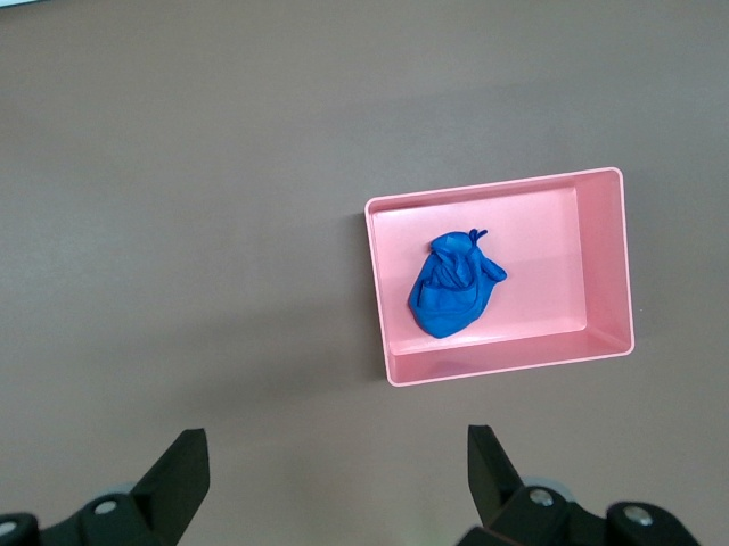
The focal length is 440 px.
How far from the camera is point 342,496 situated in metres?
0.685

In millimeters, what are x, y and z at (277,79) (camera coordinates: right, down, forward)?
(-125, -273, 611)

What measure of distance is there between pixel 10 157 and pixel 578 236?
0.821 metres

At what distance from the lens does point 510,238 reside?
639 millimetres

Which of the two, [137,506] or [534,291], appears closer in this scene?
[137,506]

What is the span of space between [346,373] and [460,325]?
18.3 centimetres

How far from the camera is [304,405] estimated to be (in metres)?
0.667

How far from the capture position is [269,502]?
68.5 centimetres

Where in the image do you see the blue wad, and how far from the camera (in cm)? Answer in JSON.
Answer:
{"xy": [451, 289], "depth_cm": 61.5}

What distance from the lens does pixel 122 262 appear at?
0.639 meters

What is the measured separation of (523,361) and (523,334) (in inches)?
3.22

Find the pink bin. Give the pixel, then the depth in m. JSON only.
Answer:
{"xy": [502, 367], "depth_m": 0.571}

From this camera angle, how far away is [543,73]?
0.612m

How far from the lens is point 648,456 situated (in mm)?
681

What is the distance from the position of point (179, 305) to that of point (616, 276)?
60.8 centimetres

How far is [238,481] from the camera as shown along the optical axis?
68.0 centimetres

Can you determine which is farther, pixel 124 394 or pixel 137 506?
pixel 124 394

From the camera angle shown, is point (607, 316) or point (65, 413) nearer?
point (607, 316)

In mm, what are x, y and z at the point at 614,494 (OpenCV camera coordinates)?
(389, 346, 687)
